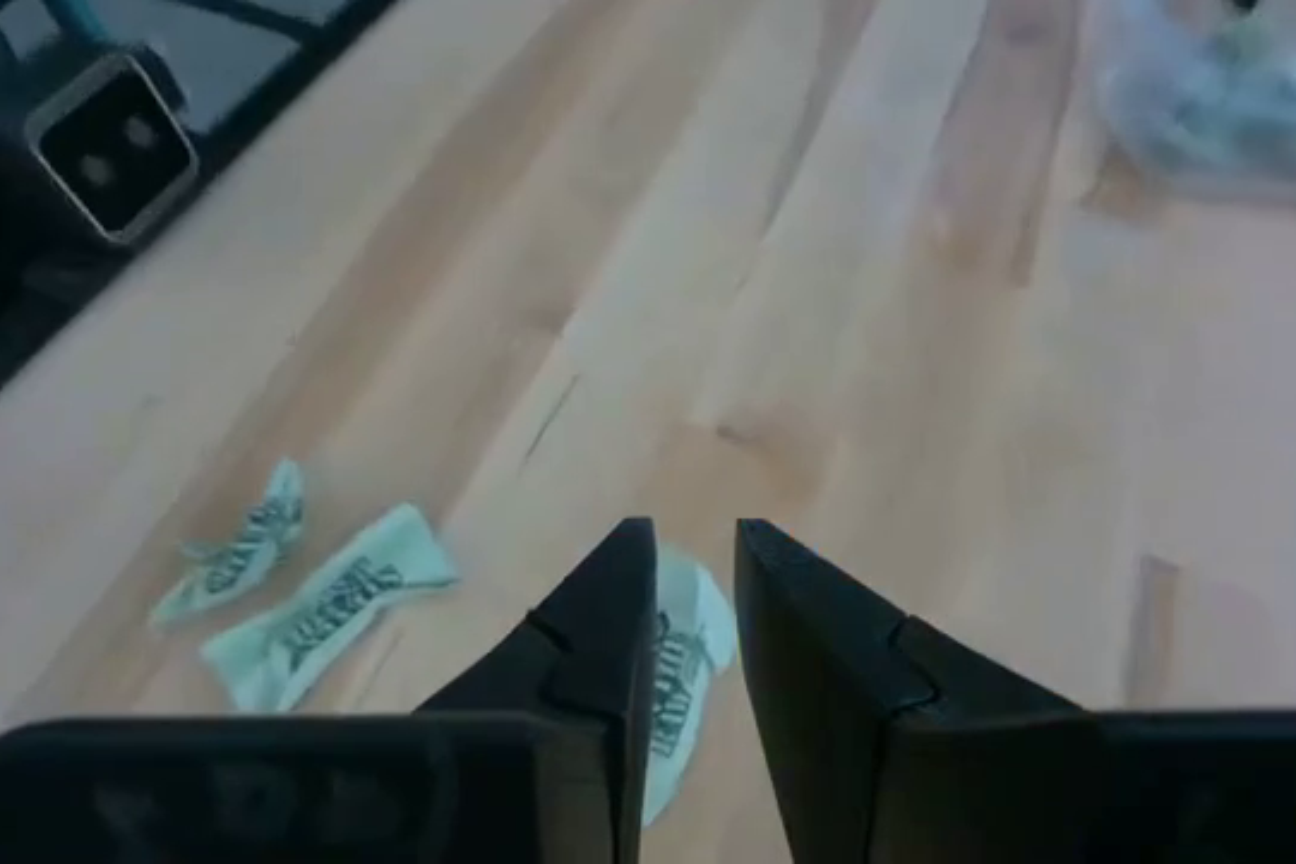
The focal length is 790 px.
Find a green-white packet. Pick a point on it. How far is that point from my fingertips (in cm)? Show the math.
Where the fingertips would meet: at (711, 561), depth ≈ 10.9 cm
Green-white packet: at (234, 565), depth ≈ 19.1 cm
Forward = object depth − fingertip depth = 19.1 − 10.9 = 8.2 cm
Right of the fingertips ≈ -10.9 cm
Down from the fingertips ≈ 1.5 cm
Total distance = √(forward² + right² + down²) = √(8.2² + (-10.9)² + 1.5²) = 13.7 cm
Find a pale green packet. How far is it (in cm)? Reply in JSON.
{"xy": [270, 656], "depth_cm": 18.6}
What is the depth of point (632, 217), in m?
0.272
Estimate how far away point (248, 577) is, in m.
0.194
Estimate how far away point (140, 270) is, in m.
0.254
